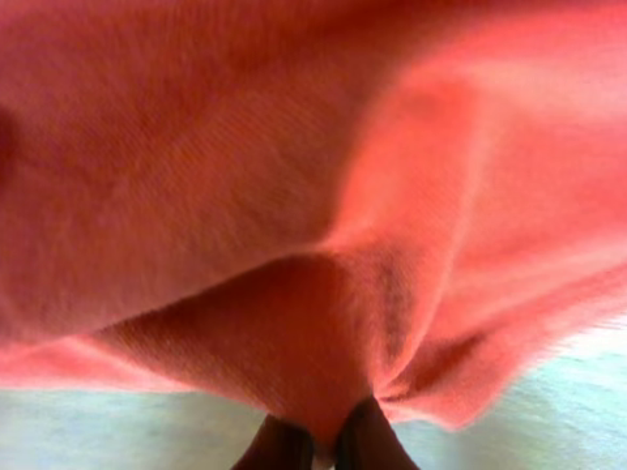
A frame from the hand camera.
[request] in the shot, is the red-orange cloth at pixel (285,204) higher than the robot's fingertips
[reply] Yes.
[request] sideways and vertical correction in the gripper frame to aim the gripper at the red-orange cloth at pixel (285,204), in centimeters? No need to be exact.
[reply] Left 1 centimetre and up 4 centimetres.
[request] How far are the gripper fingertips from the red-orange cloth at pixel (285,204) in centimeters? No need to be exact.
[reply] 4 centimetres.
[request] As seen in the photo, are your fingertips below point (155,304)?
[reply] Yes.
